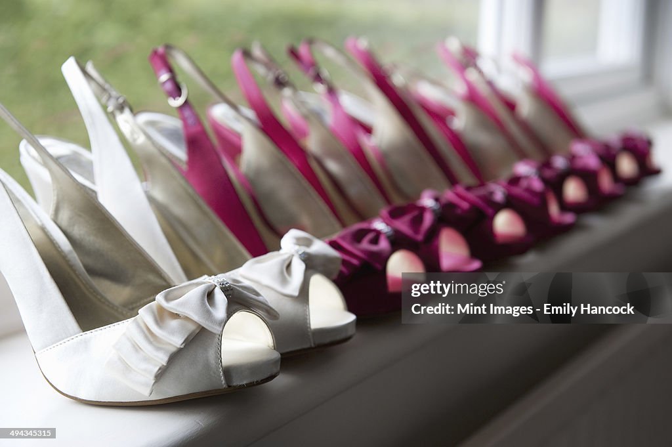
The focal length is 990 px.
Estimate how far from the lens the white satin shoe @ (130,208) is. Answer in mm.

516 millimeters

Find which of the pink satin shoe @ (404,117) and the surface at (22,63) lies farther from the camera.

the pink satin shoe @ (404,117)

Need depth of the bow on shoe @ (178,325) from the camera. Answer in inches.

17.0 inches

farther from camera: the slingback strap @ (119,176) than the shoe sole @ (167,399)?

yes

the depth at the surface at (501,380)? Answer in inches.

24.0 inches

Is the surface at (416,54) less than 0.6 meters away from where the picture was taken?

no

